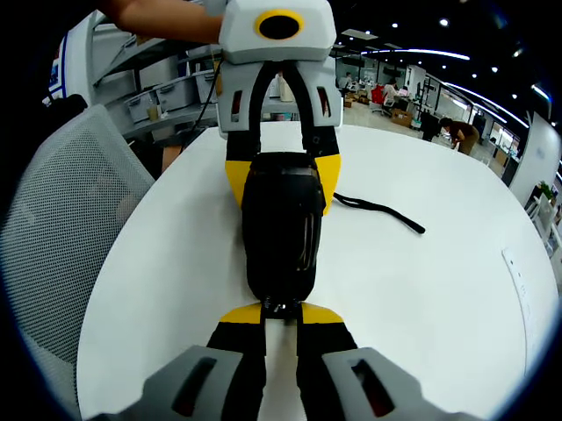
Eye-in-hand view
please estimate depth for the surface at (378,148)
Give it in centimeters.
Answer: approx. 33.3 cm
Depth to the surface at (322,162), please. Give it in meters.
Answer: approx. 0.132 m
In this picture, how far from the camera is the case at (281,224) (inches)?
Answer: approx. 3.6 in
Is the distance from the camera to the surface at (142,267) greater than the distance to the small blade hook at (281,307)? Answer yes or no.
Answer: yes
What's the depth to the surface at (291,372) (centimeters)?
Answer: approx. 9.0 cm
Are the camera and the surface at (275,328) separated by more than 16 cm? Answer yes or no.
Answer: no
